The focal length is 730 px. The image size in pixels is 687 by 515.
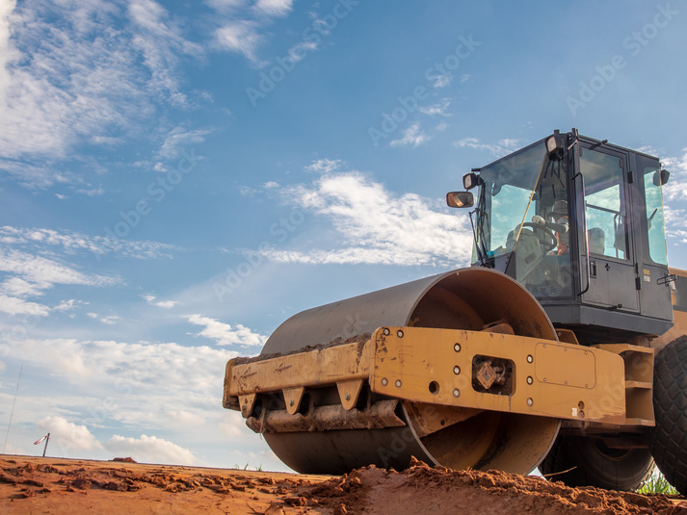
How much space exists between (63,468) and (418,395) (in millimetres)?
1960

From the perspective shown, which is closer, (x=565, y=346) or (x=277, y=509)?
(x=277, y=509)

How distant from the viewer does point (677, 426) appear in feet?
18.7

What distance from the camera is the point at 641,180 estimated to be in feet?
21.6

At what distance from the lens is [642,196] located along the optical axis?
6.54 metres

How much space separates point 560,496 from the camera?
11.3 feet

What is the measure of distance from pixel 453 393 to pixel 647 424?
216 centimetres

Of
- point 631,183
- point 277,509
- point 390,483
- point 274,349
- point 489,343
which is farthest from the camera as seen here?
point 631,183

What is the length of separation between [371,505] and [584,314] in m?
2.89

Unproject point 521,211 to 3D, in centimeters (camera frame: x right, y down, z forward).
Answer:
(155, -40, 629)

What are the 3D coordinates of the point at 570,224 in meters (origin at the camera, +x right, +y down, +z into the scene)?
(1.86, -0.27, 5.92)

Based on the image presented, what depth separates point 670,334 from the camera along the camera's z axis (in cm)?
661

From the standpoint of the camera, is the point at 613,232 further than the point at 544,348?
Yes

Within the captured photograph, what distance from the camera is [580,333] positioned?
6.05 meters

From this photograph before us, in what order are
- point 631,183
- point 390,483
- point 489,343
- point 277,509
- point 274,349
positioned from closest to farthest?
point 277,509 → point 390,483 → point 489,343 → point 274,349 → point 631,183

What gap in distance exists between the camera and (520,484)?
148 inches

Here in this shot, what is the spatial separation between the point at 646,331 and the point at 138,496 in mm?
4530

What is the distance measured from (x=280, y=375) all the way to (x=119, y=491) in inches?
67.6

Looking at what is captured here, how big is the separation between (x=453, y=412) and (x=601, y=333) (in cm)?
208

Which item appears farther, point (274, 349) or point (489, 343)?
point (274, 349)

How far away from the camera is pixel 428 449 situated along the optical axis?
4.91m

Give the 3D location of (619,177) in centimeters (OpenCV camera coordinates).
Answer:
(247, -71, 646)

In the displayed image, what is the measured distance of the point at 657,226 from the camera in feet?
21.5
